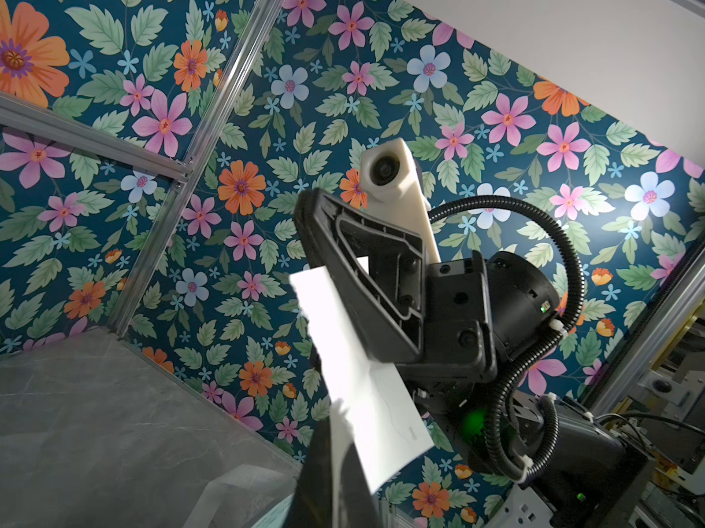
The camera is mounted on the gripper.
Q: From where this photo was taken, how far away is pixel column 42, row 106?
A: 378 mm
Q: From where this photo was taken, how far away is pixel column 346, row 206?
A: 124 mm
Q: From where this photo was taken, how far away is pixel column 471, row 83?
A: 647 mm
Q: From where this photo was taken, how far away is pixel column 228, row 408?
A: 742 mm
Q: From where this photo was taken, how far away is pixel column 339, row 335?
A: 114 mm
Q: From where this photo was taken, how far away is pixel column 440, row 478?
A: 725 mm
